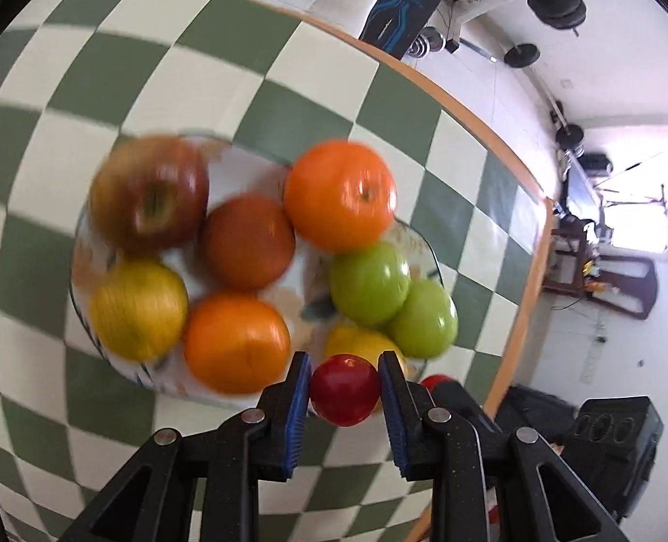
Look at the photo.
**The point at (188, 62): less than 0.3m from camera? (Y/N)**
Y

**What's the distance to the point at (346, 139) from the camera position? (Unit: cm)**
21.7cm

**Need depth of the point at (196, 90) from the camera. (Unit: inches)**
6.4in

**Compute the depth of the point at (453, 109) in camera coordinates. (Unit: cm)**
26.5cm

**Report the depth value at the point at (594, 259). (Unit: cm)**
131.2cm

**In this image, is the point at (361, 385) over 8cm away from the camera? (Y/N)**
Y

